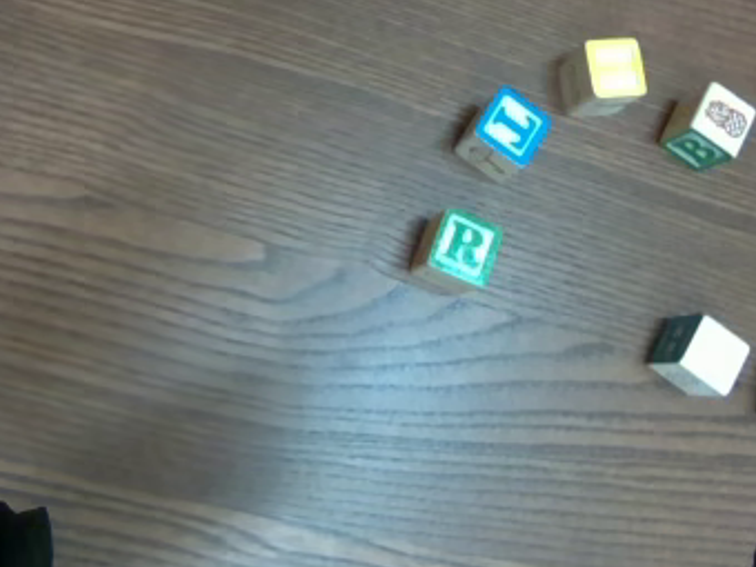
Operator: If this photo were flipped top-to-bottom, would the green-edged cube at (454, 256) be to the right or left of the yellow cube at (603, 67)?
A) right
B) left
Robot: B) left
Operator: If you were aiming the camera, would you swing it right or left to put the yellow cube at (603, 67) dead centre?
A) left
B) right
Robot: B) right
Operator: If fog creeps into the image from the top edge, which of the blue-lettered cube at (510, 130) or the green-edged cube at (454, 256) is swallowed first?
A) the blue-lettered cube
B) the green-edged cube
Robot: A) the blue-lettered cube
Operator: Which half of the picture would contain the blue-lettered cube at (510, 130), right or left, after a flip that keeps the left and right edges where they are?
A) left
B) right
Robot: B) right
